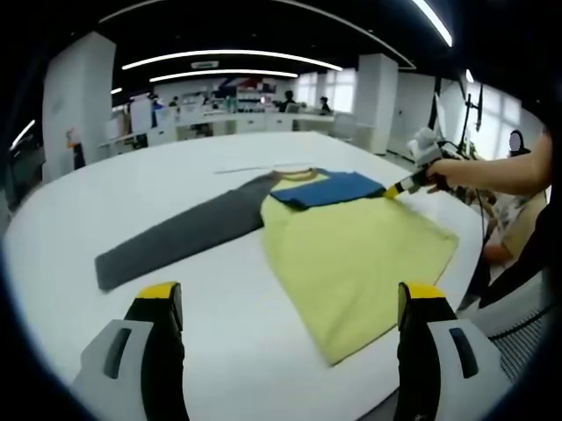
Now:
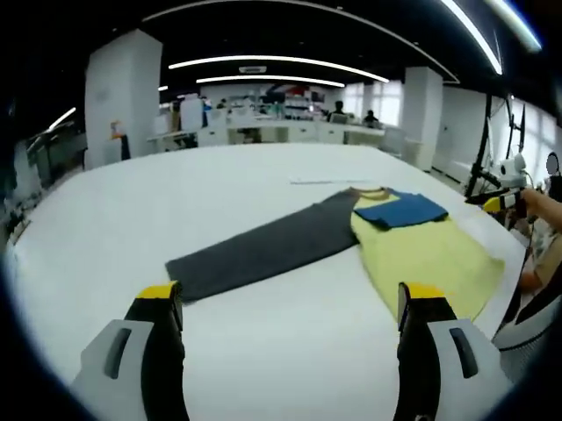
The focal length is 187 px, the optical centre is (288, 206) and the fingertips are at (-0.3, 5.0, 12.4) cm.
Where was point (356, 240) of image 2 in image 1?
[261, 223]
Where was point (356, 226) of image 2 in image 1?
[266, 208]
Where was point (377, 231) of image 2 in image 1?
[290, 212]
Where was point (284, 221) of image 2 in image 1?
[196, 209]
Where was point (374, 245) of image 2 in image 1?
[283, 226]
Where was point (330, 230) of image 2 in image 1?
[239, 214]
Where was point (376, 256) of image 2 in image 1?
[281, 238]
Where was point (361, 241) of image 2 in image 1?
[265, 223]
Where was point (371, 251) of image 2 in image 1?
[277, 233]
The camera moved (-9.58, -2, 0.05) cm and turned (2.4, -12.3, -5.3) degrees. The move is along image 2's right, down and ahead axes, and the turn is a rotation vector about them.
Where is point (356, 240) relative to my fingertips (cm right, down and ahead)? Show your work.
Match in image 1: (261, 223)
Lens distortion: small
Without the rotation = (261, 223) rotated by (-2.4, 12.3, 5.3) degrees = (299, 230)
Parallax in x = 299 - 356 = -57 px
Pixels from centre = 299 - 288 = 11 px
Depth = (focal length * move right - pixels from centre * move ahead) / parallax = (187 * (-9.58) - 11 * 0.05) / (-57) = (-1791.46 - 0.55) / (-57) = -1792.01 / (-57) = 31.4 cm
Right of the camera: about 12.0 cm
Down from the camera: about 6.2 cm
From the fingertips = (right, down, depth) - fingertips = (12.0, 6.2, 31.4) - (-0.3, 5.0, 12.4) = (12.3, 1.2, 19.0) cm
Between the fingers? no
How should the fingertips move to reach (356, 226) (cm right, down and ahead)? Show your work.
Match in image 1: (266, 208)
Lens distortion: too large to triangulate
Estimated depth: about 33.5 cm
Right of the camera: about 12.9 cm
Down from the camera: about 3.9 cm
From the fingertips = (right, down, depth) - fingertips = (12.9, 3.9, 33.5) - (-0.3, 5.0, 12.4) = (13.2, -1.1, 21.1) cm
Between the fingers? no
